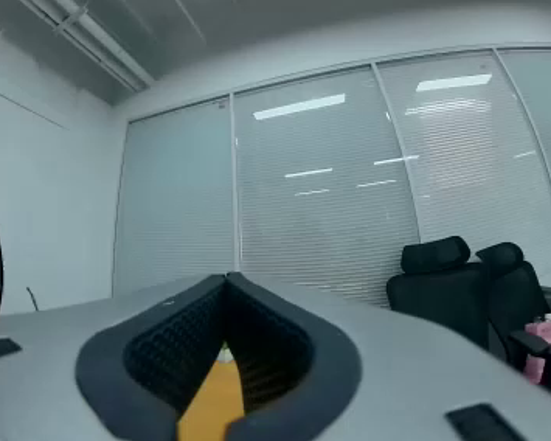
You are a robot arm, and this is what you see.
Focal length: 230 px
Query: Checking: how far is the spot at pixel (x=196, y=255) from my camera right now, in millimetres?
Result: Maybe 1613 mm.
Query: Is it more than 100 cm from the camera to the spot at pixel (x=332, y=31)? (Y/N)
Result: Y
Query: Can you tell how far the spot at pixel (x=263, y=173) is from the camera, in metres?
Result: Its depth is about 1.580 m.
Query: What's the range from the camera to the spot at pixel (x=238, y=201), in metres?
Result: Roughly 1.590 m.
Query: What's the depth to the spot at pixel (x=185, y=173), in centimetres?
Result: Roughly 169.8 cm.
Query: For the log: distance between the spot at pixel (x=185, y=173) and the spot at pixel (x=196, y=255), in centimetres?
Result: I'd say 63.2 cm.
